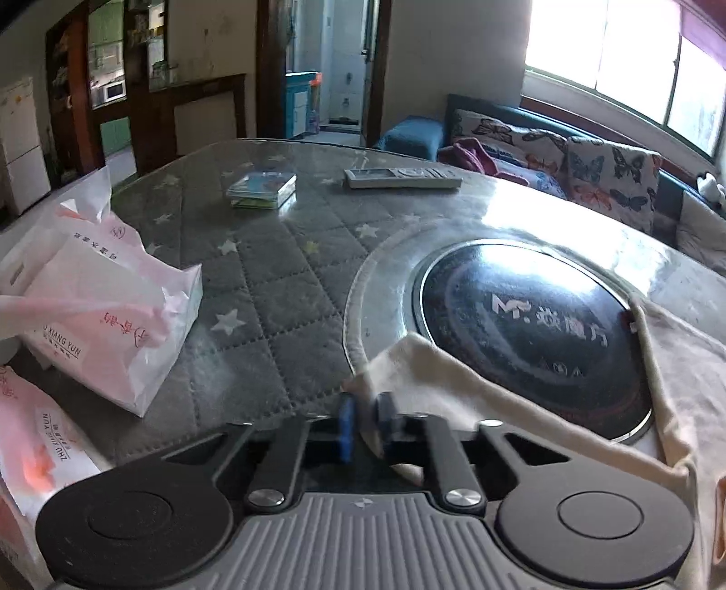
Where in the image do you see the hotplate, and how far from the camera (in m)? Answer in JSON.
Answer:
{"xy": [536, 331], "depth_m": 0.234}

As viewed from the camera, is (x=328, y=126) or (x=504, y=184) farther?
(x=328, y=126)

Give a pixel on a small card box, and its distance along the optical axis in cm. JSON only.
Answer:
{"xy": [261, 191], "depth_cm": 33.1}

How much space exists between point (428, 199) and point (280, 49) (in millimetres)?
2172

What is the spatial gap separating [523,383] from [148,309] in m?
0.22

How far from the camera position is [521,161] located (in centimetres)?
139.3

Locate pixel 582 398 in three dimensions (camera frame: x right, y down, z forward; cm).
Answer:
(14.8, 5.3, 19.1)

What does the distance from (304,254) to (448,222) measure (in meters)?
0.16

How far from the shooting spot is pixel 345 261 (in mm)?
274

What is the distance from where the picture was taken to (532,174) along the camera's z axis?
52.32 inches

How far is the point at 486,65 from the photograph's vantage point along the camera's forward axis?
1.35 m

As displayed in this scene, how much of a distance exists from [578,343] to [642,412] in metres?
0.08

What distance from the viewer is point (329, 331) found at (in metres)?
0.22

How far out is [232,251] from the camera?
27.5 cm

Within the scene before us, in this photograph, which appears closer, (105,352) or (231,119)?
(105,352)

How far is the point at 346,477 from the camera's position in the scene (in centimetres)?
14.8

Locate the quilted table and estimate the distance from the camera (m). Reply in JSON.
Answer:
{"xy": [272, 282], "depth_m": 0.248}

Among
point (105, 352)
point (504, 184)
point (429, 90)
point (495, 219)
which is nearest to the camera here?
point (105, 352)

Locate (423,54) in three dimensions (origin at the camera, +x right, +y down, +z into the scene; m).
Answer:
(0.317, -1.448, 1.396)

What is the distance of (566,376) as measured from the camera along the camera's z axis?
205mm

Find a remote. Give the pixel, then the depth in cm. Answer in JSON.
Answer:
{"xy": [402, 178], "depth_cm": 39.4}
